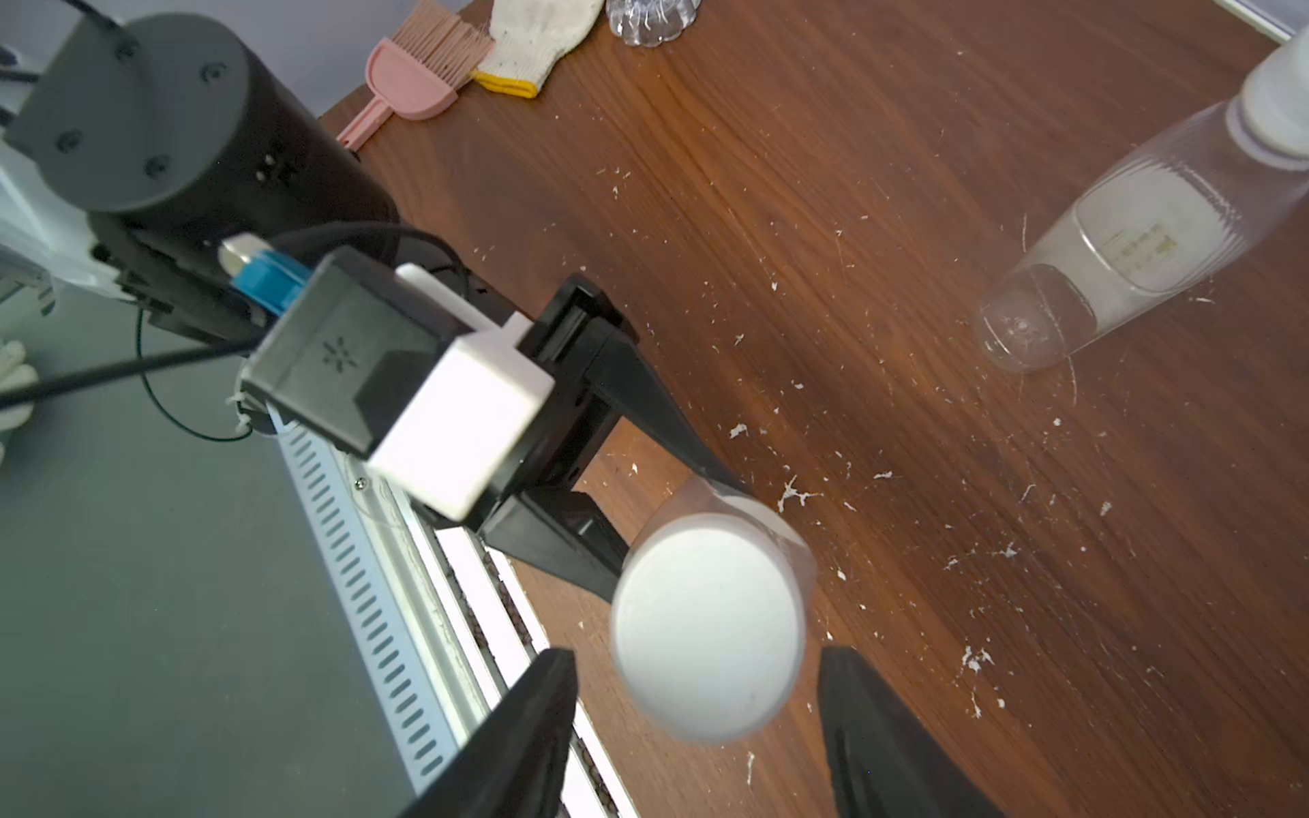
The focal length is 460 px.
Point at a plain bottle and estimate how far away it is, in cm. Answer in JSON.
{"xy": [1202, 191], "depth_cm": 17.9}
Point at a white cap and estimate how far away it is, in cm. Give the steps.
Position in the image: (706, 620)
Edge pixels: (611, 627), (804, 627)
Span in the image = 804 - 611 = 193 px
Real span ≈ 3.7 cm
Depth = focal length · real span / span in the image = 460 · 3.7 / 193 = 8.8 cm
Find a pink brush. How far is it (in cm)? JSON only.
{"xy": [425, 61], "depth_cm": 47.0}
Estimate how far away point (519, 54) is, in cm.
46.1
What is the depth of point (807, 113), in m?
0.415
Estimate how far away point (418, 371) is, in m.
0.090
